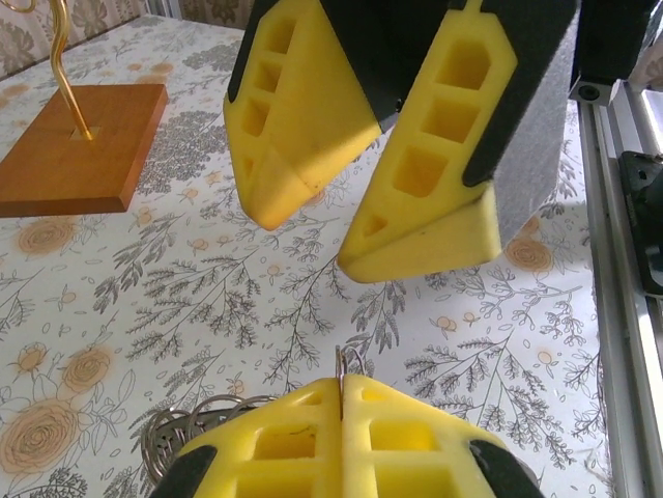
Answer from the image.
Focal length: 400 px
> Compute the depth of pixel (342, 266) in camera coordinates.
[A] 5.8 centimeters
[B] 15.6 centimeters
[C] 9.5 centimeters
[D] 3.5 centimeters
[C]
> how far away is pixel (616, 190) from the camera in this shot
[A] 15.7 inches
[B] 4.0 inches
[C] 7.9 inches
[A]
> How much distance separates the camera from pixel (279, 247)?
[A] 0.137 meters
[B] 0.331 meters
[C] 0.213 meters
[B]
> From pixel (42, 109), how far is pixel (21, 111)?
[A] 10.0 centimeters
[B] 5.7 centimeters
[B]
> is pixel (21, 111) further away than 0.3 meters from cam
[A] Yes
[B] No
[A]
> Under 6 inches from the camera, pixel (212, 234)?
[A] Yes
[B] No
[B]
